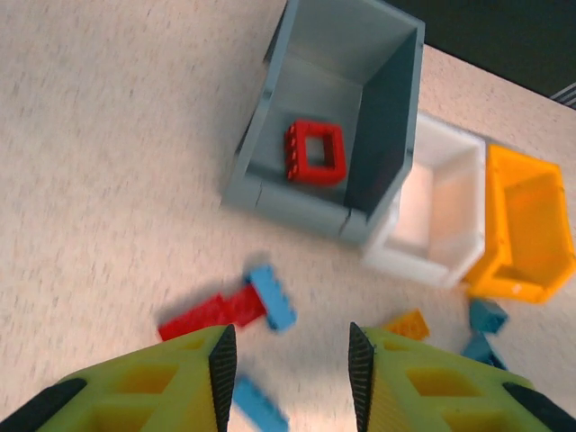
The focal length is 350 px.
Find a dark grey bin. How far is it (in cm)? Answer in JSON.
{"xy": [394, 99], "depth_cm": 37.9}
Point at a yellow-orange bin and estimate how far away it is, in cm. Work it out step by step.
Location: (530, 224)
Edge pixels: (514, 300), (541, 160)
Size in the image = √((541 − 514)² + (300 − 160)²) = 143 px
True size ≈ 18.3 cm
Distance from the camera = focal length × true size ÷ size in the image = 350 × 18.3 ÷ 143 = 44.8 cm
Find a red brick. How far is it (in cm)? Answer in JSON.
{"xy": [211, 314], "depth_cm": 31.9}
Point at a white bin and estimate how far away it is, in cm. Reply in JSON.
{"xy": [430, 220], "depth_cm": 46.0}
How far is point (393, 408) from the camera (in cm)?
5.7
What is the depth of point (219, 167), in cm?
38.4
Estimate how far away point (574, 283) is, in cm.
52.0
